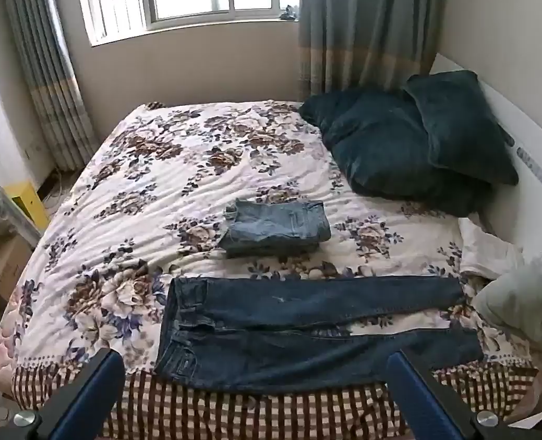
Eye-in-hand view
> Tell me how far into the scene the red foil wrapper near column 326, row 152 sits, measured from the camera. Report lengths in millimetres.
I can't see the red foil wrapper here.
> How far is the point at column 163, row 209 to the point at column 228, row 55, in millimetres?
1243mm
